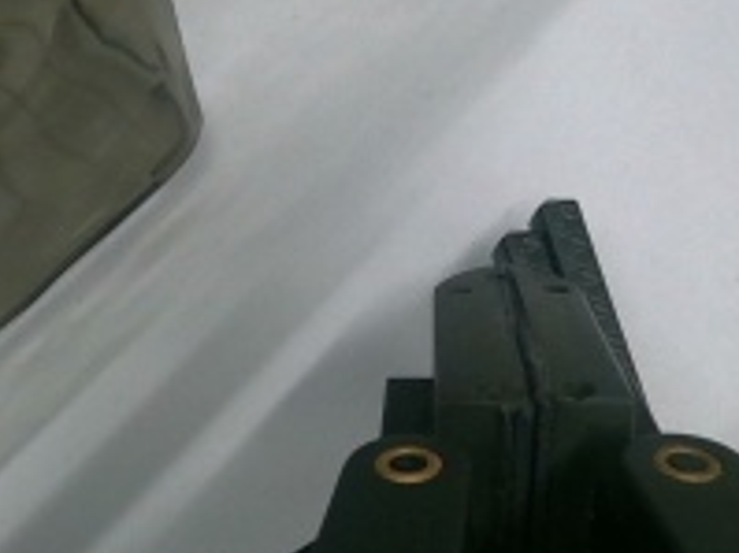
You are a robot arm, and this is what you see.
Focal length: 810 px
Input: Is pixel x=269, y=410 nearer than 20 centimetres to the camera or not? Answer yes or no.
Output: Yes
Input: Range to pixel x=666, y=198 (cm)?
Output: 13.1 centimetres
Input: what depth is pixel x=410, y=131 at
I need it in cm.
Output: 13.5 centimetres
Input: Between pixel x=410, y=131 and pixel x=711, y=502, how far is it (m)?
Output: 0.086 metres
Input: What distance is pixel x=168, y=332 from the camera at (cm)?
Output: 12.0 centimetres
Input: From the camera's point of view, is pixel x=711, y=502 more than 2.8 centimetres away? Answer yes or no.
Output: Yes
